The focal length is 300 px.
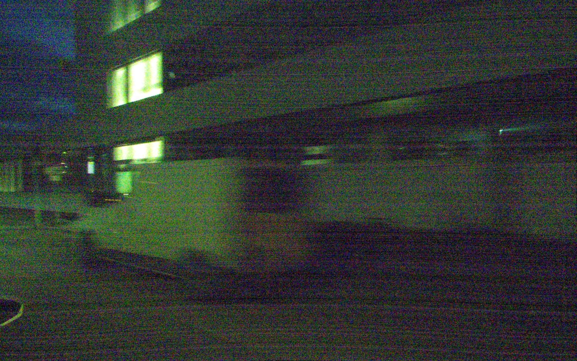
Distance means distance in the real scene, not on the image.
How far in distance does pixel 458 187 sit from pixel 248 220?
19.3 ft

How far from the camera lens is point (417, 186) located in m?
7.79

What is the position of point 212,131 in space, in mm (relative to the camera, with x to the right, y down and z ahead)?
(-2821, -1945, 10839)

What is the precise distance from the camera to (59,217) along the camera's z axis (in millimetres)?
14930

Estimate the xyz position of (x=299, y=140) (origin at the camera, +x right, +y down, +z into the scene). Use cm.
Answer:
(35, -145, 976)

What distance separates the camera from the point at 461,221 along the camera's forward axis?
7266 millimetres

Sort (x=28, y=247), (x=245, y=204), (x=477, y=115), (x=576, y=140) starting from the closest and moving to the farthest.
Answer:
(x=245, y=204)
(x=576, y=140)
(x=477, y=115)
(x=28, y=247)

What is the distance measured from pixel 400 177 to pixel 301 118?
3.24 m

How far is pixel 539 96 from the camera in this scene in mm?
5858

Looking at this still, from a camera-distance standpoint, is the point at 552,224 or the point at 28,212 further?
the point at 28,212

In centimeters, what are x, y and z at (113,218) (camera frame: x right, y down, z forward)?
(-304, 54, 510)

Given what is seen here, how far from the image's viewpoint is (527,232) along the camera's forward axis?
6602mm

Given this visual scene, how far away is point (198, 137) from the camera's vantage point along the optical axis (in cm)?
1122

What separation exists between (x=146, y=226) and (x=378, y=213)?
609 centimetres

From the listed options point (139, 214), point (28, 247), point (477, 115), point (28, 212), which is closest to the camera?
point (139, 214)

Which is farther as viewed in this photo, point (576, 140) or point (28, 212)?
point (28, 212)

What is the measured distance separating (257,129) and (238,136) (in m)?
1.60

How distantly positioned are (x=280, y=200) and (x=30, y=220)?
15.3 metres

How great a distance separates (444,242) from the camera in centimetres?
596

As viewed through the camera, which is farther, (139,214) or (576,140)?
(576,140)

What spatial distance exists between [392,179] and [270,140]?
4.58 m

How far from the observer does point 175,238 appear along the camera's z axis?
4.20m

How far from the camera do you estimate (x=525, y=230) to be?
6607 mm
